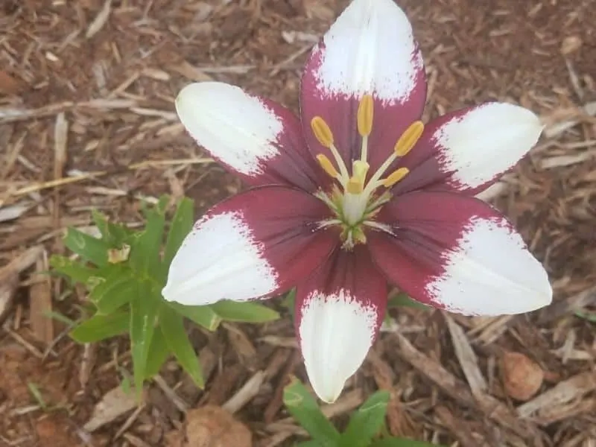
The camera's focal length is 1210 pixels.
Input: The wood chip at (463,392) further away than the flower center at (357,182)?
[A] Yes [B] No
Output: A
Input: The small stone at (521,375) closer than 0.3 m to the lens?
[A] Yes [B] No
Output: B
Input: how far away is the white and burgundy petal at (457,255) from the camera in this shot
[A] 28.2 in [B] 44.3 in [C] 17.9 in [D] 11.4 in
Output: C
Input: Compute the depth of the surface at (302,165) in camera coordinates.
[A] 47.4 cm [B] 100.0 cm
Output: A
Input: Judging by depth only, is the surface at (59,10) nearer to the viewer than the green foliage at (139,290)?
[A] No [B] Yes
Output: A
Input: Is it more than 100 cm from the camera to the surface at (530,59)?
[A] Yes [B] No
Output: B
